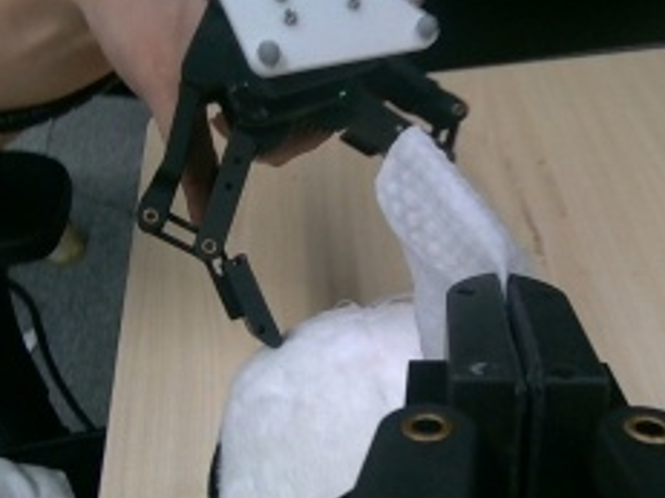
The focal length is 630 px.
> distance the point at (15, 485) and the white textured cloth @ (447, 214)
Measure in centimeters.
43.0
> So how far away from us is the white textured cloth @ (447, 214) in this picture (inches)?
4.3
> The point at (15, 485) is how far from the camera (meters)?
0.440
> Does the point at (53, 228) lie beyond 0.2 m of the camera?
yes
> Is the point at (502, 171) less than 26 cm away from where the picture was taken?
no
